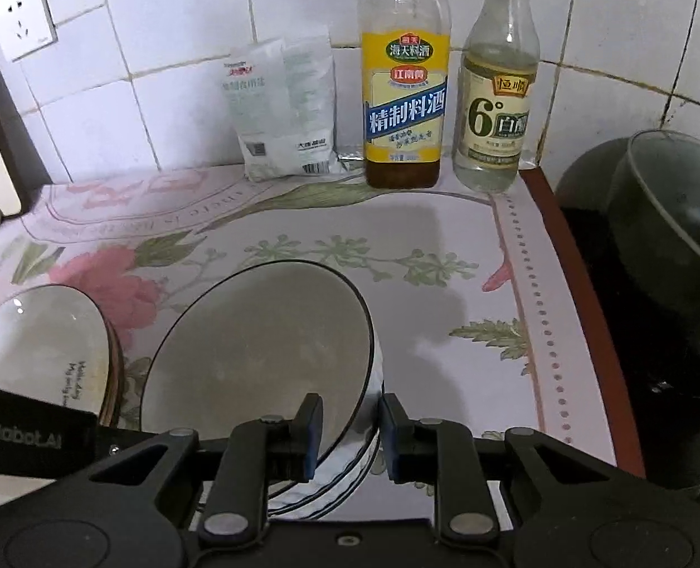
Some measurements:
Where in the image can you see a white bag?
(x=287, y=104)
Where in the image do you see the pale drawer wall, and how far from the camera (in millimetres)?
I don't see any pale drawer wall in this image.
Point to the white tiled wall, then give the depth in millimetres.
(x=175, y=9), 320 mm
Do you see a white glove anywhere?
No
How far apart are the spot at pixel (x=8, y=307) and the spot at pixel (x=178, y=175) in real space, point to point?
About 253 mm
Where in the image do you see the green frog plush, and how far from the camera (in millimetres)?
I can't find the green frog plush in this picture.
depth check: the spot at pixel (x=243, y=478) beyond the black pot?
No
